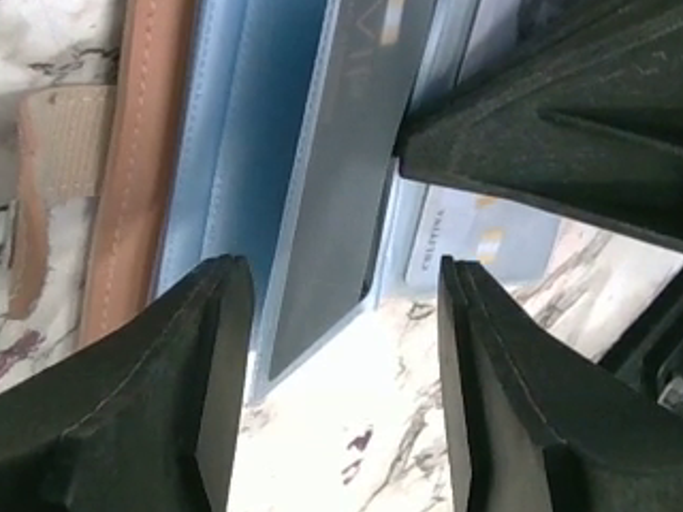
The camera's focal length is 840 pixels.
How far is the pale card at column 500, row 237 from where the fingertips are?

10.1cm

